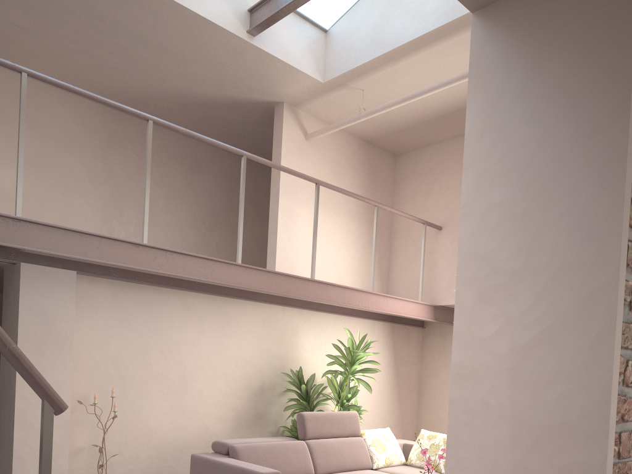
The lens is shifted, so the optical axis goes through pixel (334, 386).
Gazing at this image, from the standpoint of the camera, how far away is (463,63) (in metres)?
5.18

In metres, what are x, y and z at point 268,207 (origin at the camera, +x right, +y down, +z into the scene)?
(-0.97, -2.61, 8.15)

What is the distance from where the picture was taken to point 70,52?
535cm

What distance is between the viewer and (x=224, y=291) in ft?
18.3

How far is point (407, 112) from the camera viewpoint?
6190 mm

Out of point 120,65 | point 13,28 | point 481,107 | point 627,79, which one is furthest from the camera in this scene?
point 120,65

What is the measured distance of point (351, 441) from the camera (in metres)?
5.56

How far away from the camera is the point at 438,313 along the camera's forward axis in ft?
22.8

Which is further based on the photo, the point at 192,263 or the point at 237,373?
the point at 237,373

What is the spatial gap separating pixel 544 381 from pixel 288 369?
201 inches

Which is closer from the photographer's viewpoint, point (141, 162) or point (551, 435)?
point (551, 435)

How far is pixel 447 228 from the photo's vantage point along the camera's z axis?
6.84 meters

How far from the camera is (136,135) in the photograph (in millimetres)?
6735

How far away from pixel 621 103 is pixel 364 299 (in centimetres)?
490

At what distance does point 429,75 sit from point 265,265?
3590mm

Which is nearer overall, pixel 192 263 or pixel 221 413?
pixel 192 263

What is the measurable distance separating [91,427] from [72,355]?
67 cm

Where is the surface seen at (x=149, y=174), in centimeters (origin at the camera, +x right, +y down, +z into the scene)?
(-141, -161, 426)

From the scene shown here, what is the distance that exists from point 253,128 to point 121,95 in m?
1.52

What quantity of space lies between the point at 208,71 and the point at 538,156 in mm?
5338

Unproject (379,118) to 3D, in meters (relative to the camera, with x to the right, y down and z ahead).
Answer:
(0.51, -3.06, 6.39)

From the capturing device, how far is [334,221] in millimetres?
6739

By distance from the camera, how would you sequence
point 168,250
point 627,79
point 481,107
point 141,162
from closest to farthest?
point 627,79 < point 481,107 < point 168,250 < point 141,162
